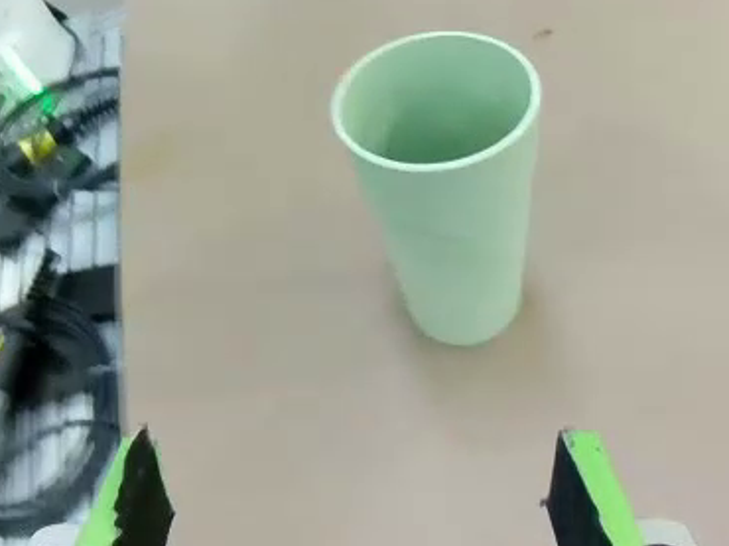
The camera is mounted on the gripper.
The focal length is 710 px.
1. Now determine: the point at (148,44) or the point at (645,507), which is farther from the camera?
the point at (148,44)
2. Report the point-to-point distance between the point at (174,225) and the point at (148,44). In cm, please.
24.5 centimeters
3. distance from camera to the point at (48,326)? In cm, please.
62.7 centimeters
